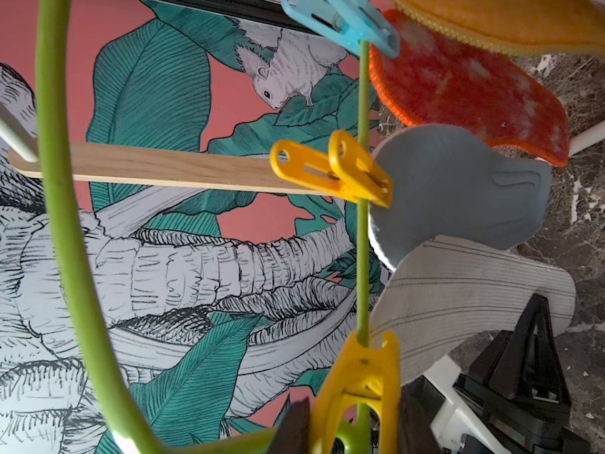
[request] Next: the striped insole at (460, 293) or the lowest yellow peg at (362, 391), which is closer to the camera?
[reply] The lowest yellow peg
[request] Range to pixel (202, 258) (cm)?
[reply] 68.1cm
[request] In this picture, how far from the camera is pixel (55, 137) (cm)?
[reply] 9.9cm
